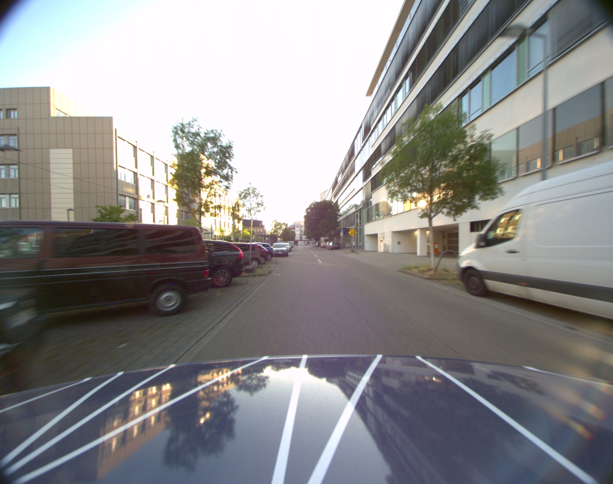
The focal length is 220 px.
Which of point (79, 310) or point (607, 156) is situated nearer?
point (79, 310)

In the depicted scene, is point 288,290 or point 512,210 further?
point 288,290

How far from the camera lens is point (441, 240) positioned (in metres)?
24.0

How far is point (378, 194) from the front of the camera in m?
27.6

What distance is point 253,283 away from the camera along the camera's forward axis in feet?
30.7

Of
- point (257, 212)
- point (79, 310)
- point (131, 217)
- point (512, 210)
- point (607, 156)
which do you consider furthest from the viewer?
point (131, 217)

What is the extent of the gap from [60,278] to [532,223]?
8.43 metres

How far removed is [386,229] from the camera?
25.4m

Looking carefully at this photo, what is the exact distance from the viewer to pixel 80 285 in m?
3.81

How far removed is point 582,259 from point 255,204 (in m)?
19.3

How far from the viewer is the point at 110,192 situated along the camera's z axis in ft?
113

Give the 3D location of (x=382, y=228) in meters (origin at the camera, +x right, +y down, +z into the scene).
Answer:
(9.25, -1.66, 26.74)

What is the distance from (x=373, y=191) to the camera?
29.2 meters

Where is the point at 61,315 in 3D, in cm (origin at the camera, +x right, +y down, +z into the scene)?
(-414, 125, 370)

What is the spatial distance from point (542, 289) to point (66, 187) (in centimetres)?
5272

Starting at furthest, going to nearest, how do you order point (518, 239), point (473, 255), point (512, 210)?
point (473, 255), point (512, 210), point (518, 239)

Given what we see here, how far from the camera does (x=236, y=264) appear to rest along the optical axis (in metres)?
7.86

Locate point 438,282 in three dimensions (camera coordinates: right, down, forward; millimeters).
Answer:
(4608, 1425, 7691)

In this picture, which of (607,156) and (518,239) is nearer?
(518,239)

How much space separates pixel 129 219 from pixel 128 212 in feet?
24.9

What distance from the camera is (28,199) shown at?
1355 inches

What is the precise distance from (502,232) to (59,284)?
333 inches

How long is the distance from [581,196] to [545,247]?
3.03 ft
